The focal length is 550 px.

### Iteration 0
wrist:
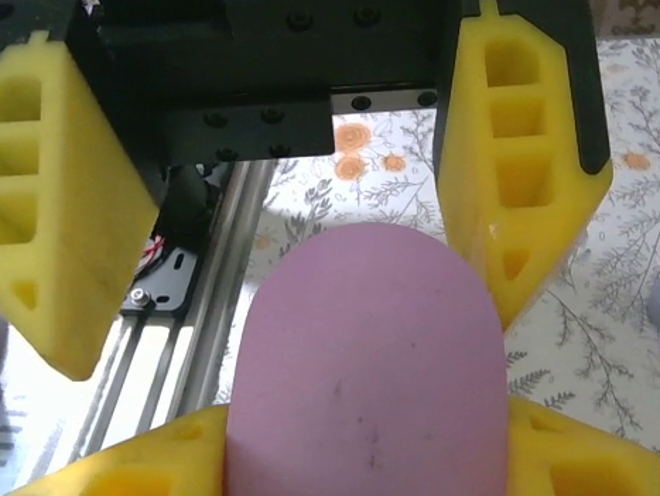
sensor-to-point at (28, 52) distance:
10.9 centimetres.
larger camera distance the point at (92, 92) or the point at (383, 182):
The point at (383, 182).
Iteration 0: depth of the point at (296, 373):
8.0 centimetres.
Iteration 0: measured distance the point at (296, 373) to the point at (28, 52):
8.3 centimetres.

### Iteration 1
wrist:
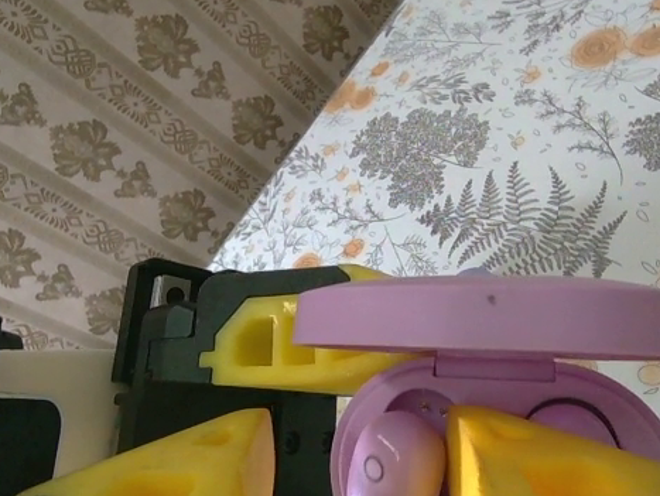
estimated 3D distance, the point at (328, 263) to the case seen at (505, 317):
42.5 centimetres.
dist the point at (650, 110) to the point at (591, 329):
35.9 centimetres.
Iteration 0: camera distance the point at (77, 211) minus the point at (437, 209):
-34.0 centimetres.
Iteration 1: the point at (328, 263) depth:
49.3 centimetres.

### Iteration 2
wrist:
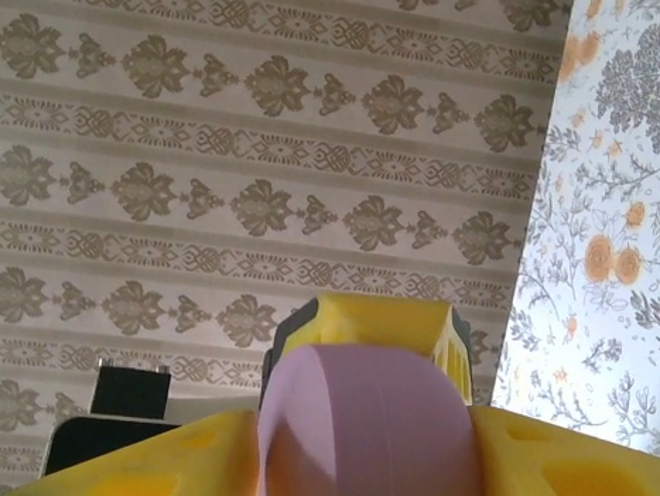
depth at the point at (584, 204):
48.2 centimetres.
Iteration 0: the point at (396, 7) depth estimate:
12.7 centimetres.
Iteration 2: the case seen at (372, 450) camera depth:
7.6 centimetres.
